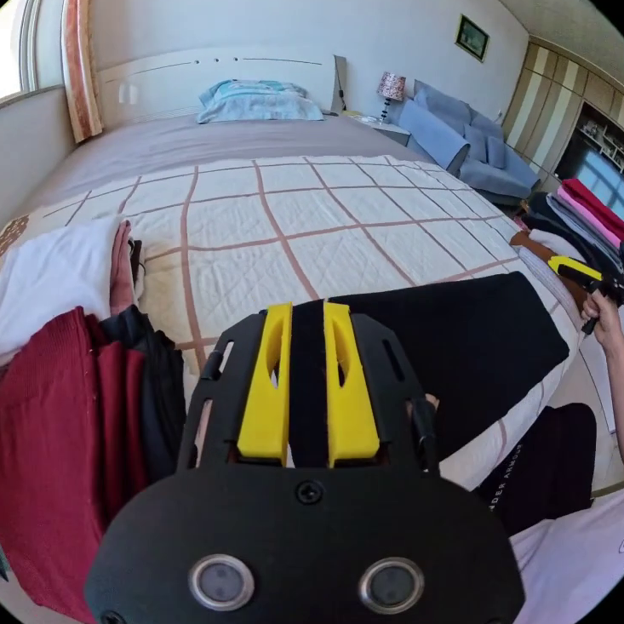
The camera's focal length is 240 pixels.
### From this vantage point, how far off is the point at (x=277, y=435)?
65 mm

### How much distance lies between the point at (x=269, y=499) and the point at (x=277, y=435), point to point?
21 mm

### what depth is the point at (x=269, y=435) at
65 mm

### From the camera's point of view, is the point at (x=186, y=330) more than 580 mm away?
no

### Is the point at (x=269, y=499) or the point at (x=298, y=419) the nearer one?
the point at (x=269, y=499)

